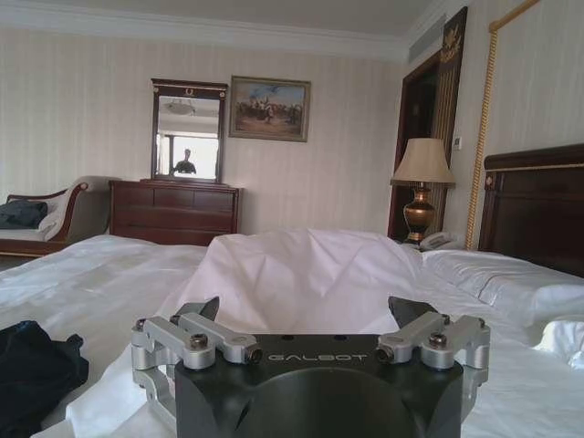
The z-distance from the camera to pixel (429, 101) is 11.4 ft.
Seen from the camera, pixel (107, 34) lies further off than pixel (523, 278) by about 7.1 ft.
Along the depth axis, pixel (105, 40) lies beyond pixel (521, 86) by 5.3 ft.
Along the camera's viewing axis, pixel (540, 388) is 2.4 ft out.
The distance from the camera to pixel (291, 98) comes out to 11.8 ft.
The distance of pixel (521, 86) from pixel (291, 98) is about 7.2 ft.
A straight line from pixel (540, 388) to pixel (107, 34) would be 13.7 ft long.
